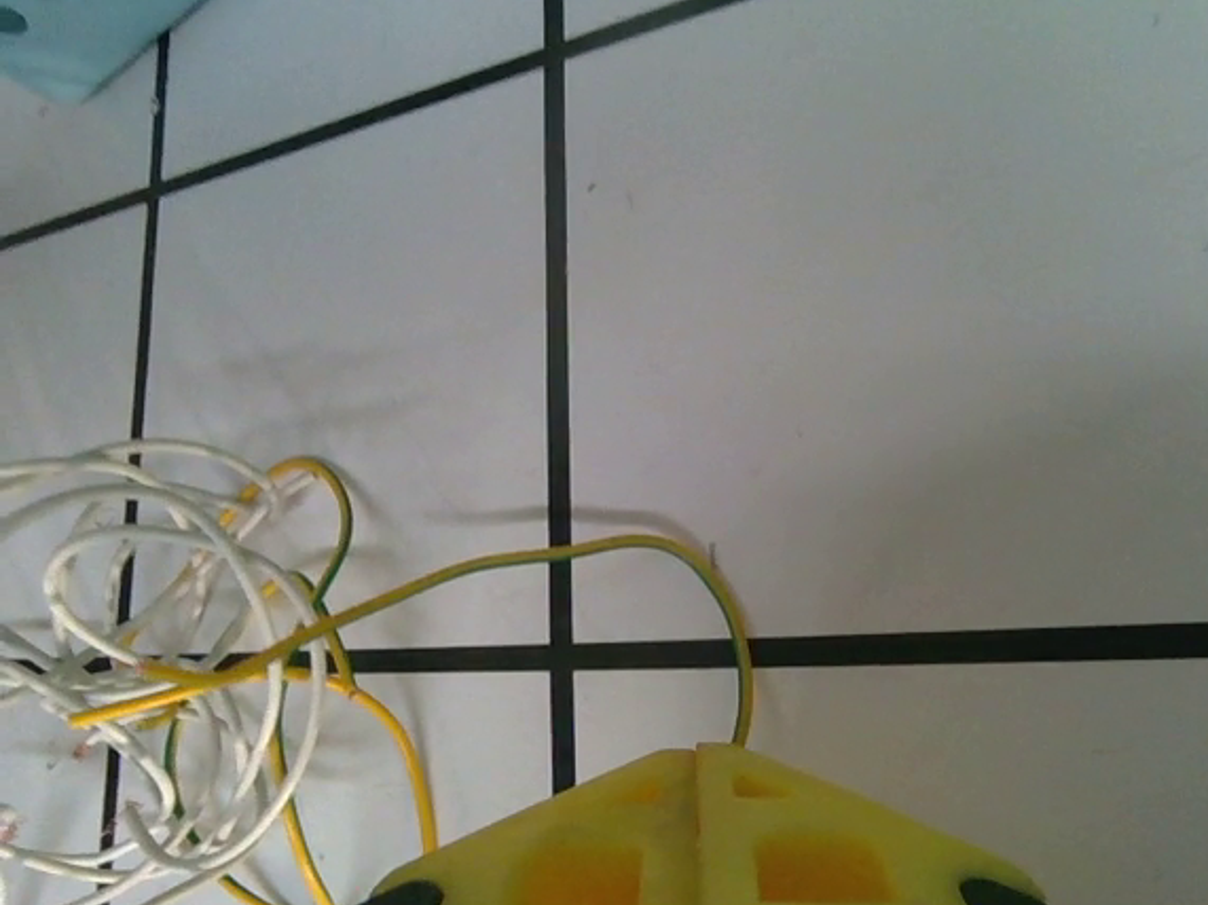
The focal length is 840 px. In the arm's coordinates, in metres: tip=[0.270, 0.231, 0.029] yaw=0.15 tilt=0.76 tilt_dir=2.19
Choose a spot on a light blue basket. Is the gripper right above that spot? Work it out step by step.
Light blue basket: pixel (72, 26)
Going straight down, the gripper lands at: (753, 774)
Error right in the image ~ -0.135 m
Error up in the image ~ 0.146 m
Image right, in the arm's axes = (cos(yaw), sin(yaw)) = (cos(0.15), sin(0.15)) = (0.989, 0.149)
Image up, in the arm's axes = (-sin(yaw), cos(yaw)) = (-0.149, 0.989)
Move = error right * image right + error up * image up = -0.135 * (0.989, 0.149) + 0.146 * (-0.149, 0.989) = (-0.155, 0.124) m
Target = tip + move = (0.270, 0.231) + (-0.155, 0.124) = (0.115, 0.355) m
Distance to move = sqrt((-0.155)**2 + 0.124**2) = 0.198 m
Lined up (within 0.02 m)? 0.198 >= 0.02, so no
